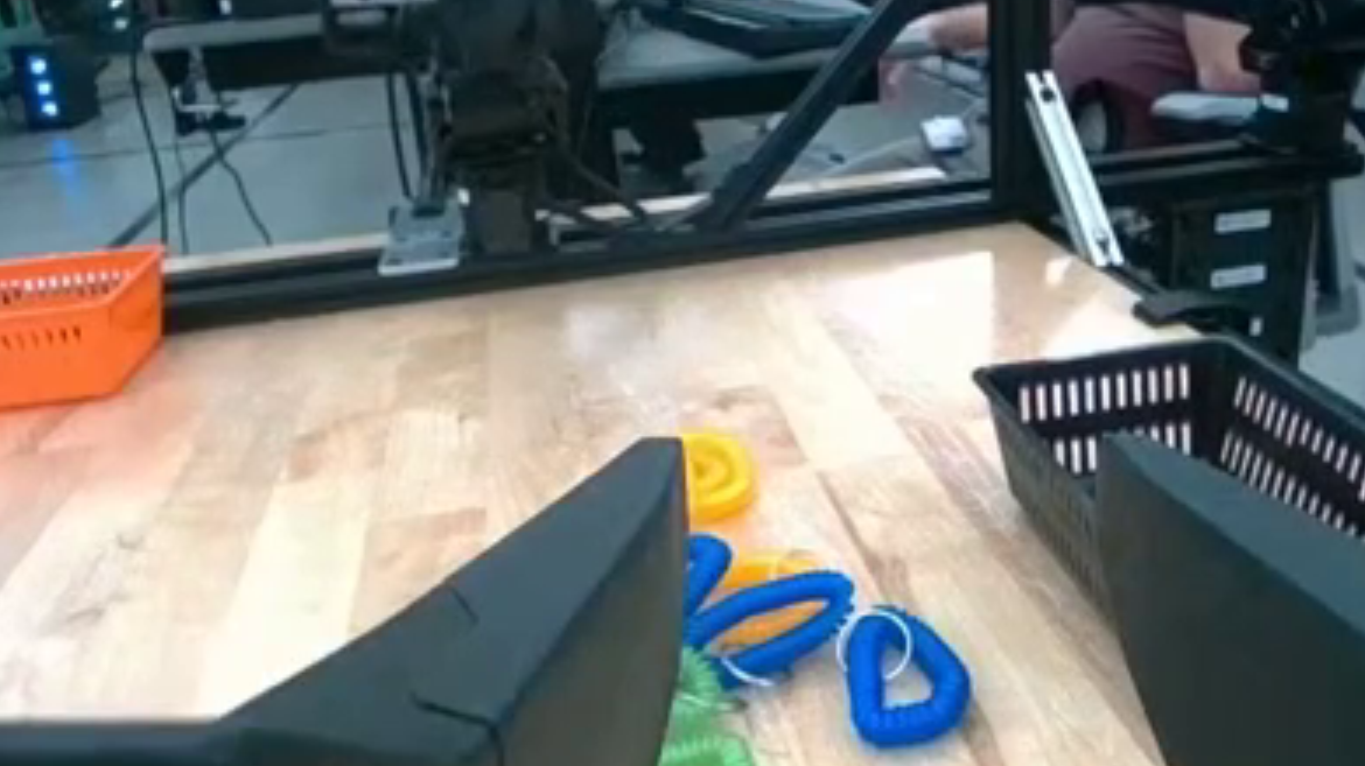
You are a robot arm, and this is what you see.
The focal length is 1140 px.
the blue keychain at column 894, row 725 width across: 3.5 cm
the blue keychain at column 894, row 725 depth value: 33.0 cm
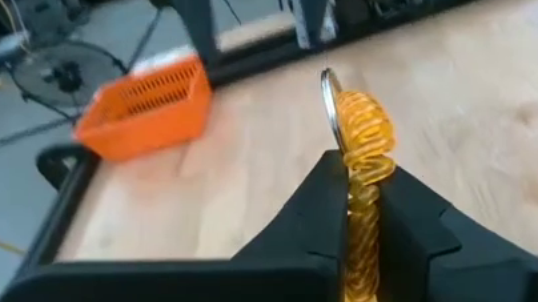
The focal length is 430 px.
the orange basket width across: 16.2 cm
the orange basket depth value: 58.4 cm
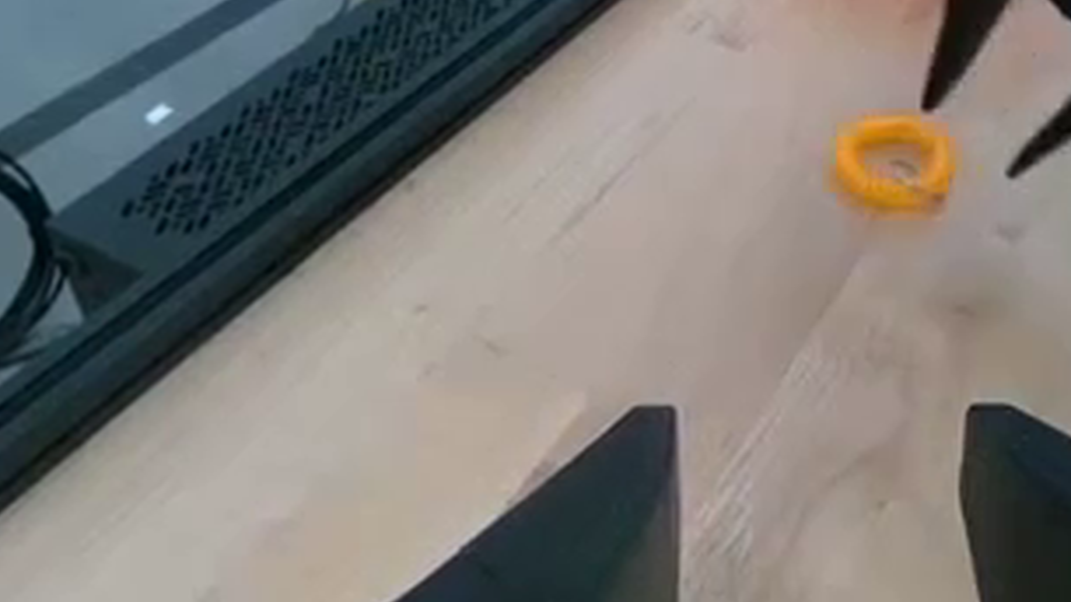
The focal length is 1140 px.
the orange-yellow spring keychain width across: 4.6 cm
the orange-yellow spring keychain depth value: 43.1 cm
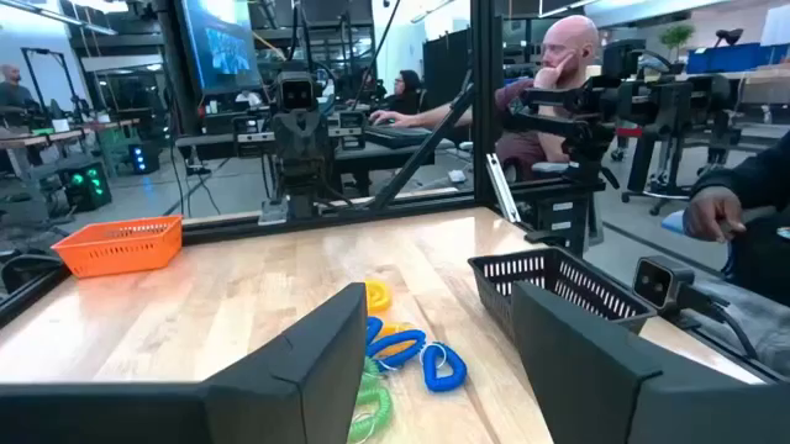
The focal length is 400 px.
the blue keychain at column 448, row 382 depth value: 33.1 cm
